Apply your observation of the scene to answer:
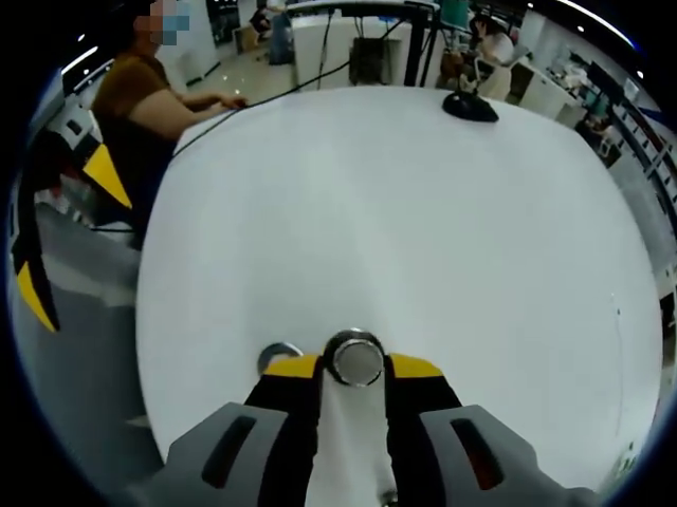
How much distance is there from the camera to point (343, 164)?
0.685 ft

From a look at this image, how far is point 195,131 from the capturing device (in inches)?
10.24

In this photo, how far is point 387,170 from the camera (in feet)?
0.673

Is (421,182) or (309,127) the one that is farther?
(309,127)

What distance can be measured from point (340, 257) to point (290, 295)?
46 millimetres

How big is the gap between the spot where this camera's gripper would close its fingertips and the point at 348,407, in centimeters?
3.5

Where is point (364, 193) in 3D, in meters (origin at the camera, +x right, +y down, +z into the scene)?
(0.017, -0.057, 0.192)

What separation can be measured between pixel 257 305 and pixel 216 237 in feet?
0.256

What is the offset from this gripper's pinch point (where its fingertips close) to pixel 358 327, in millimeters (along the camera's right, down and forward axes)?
(4, -15, 20)

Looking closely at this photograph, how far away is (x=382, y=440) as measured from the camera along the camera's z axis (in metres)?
0.111

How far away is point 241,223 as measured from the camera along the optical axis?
0.593 ft

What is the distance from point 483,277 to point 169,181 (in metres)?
0.366

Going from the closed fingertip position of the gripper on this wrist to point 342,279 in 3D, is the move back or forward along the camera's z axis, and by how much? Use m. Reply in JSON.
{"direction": "forward", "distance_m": 0.034}

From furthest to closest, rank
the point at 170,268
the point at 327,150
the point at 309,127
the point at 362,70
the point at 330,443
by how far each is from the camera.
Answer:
the point at 362,70
the point at 309,127
the point at 327,150
the point at 170,268
the point at 330,443

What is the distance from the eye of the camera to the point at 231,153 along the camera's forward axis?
224 millimetres

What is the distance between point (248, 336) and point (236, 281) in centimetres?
4.4

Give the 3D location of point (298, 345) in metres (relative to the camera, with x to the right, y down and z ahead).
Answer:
(-0.031, 0.059, 0.140)

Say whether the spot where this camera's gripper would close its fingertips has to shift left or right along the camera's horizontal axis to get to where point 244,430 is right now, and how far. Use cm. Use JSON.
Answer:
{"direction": "left", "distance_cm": 3.4}

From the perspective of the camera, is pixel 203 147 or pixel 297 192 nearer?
pixel 297 192

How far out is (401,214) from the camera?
183mm

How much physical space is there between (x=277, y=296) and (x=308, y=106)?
0.268m

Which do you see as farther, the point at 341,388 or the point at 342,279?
the point at 342,279

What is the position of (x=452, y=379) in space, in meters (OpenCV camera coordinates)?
(0.074, 0.085, 0.127)

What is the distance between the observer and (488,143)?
23.9cm

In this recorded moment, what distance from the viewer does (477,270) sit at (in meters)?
0.161

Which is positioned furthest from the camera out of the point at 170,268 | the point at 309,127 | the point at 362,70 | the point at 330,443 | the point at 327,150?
the point at 362,70

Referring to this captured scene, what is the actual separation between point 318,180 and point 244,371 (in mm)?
173
